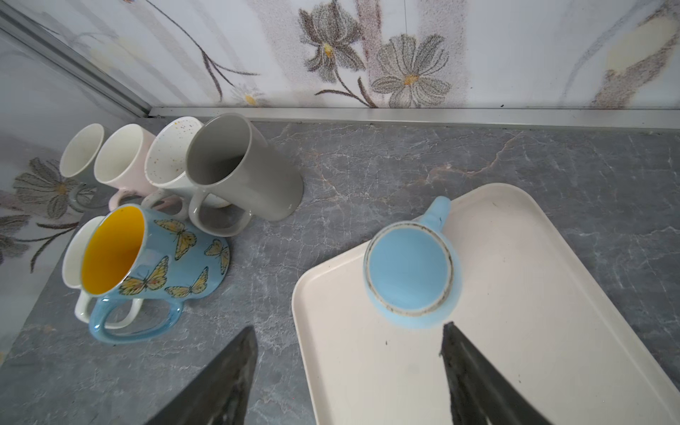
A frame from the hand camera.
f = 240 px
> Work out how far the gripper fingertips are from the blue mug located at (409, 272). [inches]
3.0
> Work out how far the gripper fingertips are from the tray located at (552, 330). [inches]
8.4
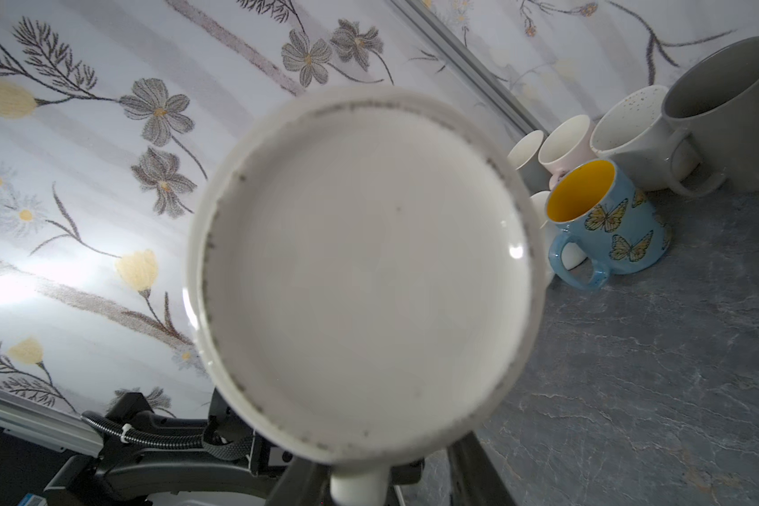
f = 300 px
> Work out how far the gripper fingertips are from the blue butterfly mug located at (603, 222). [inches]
13.3
